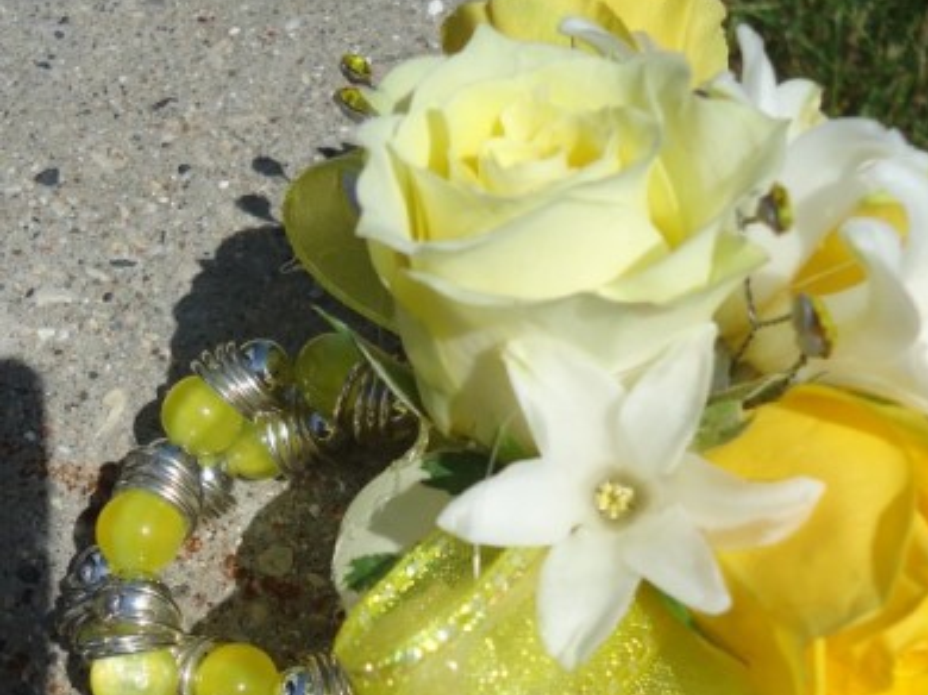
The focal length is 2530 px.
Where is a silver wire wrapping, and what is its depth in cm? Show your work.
Pixel: (122, 620)
Edges: (60, 629), (179, 610)
Size in pixels = √((179 − 60)² + (629 − 610)²) = 121 px
Real size ≈ 1.9 cm
Depth = focal length × real size ÷ size in pixels = 2530 × 1.9 ÷ 121 = 39.7 cm
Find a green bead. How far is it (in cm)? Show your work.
Pixel: (139, 531)
Edges: (96, 534), (186, 527)
Size in pixels = √((186 − 96)² + (534 − 527)²) = 90 px
Real size ≈ 1.5 cm
Depth = focal length × real size ÷ size in pixels = 2530 × 1.5 ÷ 90 = 42.2 cm
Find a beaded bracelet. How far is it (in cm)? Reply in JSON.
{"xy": [234, 677], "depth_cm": 39.8}
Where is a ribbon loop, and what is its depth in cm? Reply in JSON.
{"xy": [479, 677], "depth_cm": 35.8}
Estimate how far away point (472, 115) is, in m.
0.338
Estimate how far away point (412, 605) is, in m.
0.358
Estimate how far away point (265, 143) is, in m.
0.470
